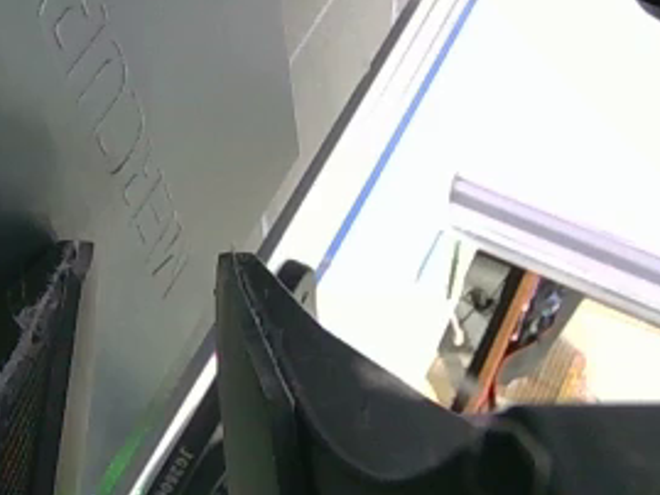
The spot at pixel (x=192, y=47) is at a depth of 15.7 centimetres.
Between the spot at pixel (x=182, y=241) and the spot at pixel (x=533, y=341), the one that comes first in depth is the spot at pixel (x=182, y=241).
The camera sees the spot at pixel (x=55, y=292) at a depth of 11.7 centimetres.
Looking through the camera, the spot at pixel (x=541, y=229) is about 66.9 centimetres away.
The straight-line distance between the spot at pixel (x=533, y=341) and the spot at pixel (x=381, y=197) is 276.3 centimetres.
